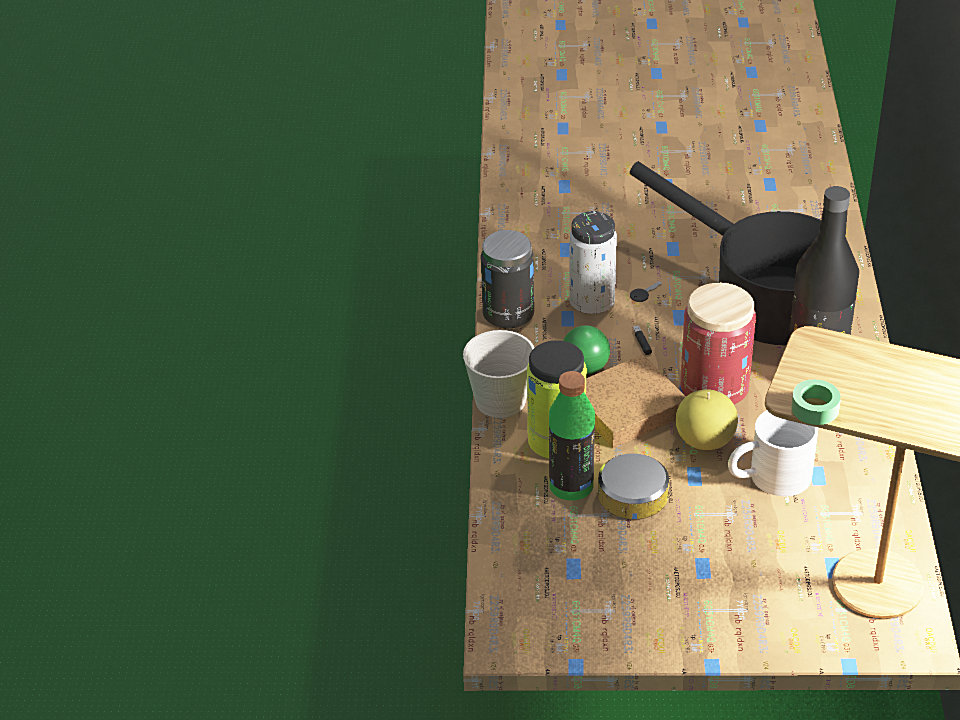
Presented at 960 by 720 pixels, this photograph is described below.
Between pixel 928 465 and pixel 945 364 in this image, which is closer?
pixel 945 364

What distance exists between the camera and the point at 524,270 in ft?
7.927

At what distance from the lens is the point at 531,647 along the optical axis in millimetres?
2067

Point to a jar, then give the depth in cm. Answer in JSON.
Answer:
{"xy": [507, 279], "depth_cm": 241.6}

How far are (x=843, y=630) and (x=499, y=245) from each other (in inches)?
27.03

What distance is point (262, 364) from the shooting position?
3710 millimetres

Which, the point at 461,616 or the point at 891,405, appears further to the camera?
the point at 461,616

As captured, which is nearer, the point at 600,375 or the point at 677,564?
the point at 677,564

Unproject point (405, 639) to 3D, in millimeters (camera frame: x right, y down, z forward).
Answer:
(-128, 479, 3165)

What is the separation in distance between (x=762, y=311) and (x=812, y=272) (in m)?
0.182

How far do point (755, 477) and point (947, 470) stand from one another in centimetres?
84.6

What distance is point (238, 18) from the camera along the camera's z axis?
15.459 feet

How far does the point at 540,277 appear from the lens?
255.9cm

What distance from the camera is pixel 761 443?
2.197 meters

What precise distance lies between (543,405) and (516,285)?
251mm

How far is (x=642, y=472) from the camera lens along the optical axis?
7.281 ft

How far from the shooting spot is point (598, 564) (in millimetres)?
2157

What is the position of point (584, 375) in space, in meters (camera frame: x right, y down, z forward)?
(0.126, 0.019, 2.222)

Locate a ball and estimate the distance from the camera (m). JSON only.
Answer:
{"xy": [590, 346], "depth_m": 2.363}
